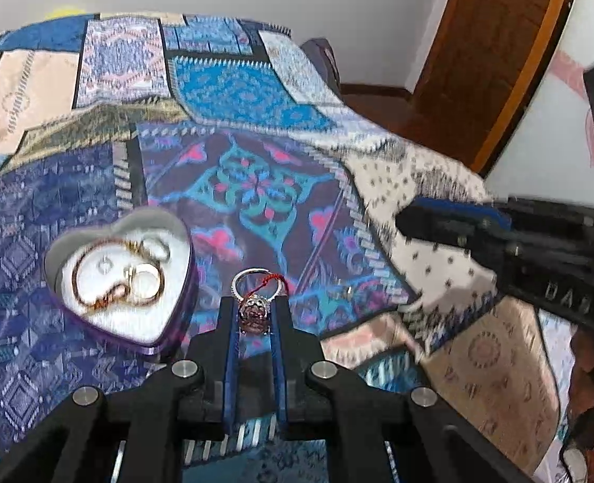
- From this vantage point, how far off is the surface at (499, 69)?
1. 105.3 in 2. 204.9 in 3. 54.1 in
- 3
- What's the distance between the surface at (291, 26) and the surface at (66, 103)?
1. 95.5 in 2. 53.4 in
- 2
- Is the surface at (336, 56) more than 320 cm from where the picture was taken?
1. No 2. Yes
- 1
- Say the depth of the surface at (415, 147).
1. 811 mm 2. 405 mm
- 2
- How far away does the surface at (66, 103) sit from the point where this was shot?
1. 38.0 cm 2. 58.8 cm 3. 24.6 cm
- 1
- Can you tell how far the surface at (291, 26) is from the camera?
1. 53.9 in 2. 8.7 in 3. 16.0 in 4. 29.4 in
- 1
